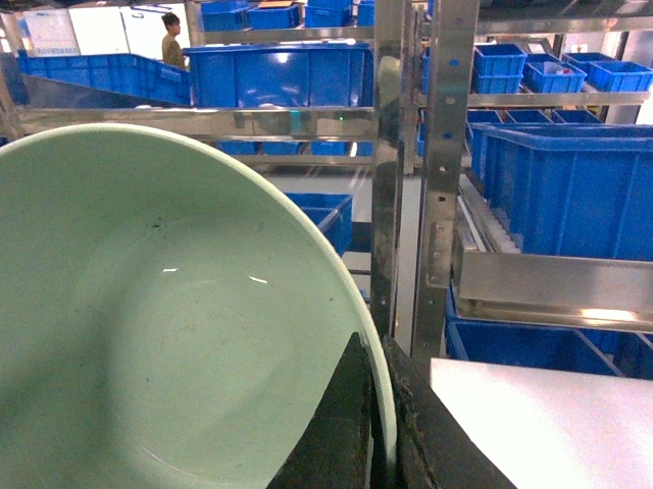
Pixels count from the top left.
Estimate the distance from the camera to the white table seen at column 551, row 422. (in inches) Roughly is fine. 22
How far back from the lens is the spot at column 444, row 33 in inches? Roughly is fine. 23
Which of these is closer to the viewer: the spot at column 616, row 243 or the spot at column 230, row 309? spot at column 230, row 309
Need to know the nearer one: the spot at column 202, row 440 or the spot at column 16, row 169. spot at column 16, row 169
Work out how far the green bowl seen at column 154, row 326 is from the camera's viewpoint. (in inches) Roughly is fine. 5
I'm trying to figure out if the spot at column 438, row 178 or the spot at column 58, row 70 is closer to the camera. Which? spot at column 438, row 178
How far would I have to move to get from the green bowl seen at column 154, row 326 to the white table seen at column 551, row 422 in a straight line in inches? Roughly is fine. 23
